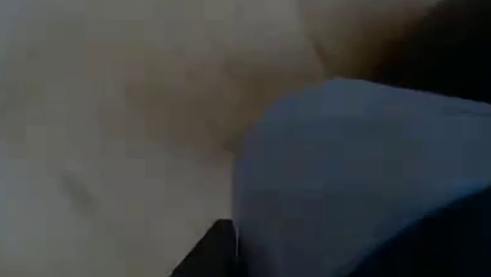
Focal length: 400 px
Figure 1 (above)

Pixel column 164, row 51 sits 192 millimetres from the camera.
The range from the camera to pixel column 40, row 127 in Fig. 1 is 176 millimetres.
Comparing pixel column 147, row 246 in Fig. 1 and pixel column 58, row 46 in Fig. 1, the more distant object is pixel column 147, row 246 in Fig. 1.
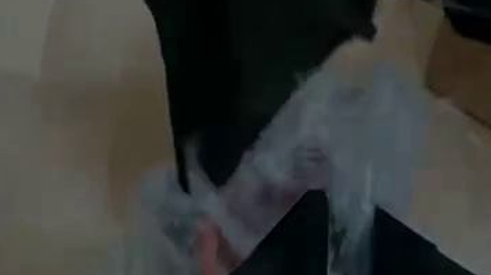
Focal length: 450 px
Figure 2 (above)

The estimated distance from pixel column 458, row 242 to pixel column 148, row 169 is 221 millimetres.
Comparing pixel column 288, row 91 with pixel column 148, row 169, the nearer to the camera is pixel column 288, row 91.
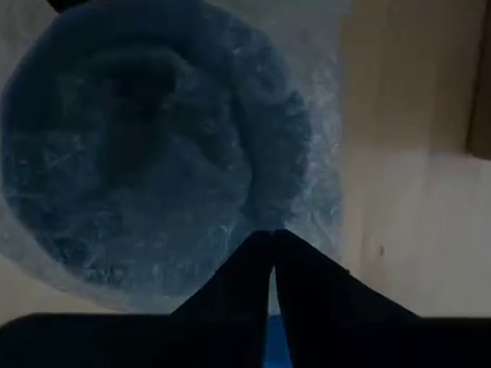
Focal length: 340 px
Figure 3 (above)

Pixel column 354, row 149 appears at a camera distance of 213 millimetres.
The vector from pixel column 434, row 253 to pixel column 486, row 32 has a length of 151 millimetres.
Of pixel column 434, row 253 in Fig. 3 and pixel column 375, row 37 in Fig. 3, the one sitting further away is pixel column 434, row 253 in Fig. 3.
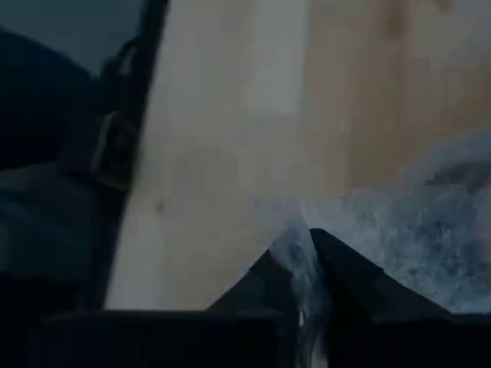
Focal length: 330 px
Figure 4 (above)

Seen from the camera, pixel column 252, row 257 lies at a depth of 229 millimetres.
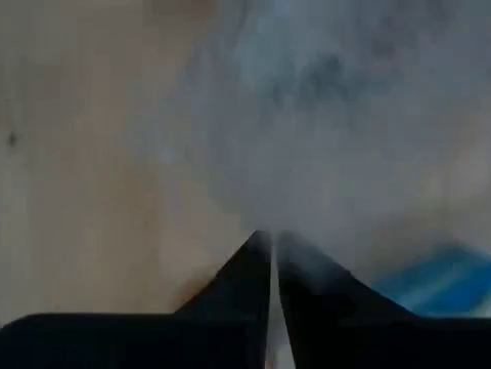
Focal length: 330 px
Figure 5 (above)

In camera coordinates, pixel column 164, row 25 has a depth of 221 millimetres.
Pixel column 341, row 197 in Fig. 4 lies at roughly 237 millimetres from the camera.
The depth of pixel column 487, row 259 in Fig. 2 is 313 millimetres.
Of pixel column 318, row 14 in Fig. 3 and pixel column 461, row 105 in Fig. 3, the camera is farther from pixel column 461, row 105 in Fig. 3.
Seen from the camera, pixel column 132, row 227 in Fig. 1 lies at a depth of 204 millimetres.
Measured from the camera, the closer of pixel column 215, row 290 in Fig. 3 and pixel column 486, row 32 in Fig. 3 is pixel column 215, row 290 in Fig. 3.
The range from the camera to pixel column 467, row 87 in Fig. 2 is 316 millimetres.
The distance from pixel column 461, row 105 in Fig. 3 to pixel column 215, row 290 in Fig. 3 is 232 millimetres.
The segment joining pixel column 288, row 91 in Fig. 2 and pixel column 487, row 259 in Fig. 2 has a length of 260 millimetres.
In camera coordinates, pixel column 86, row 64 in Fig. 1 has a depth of 179 millimetres.
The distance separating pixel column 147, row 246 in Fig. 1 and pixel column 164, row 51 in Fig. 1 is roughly 102 millimetres.
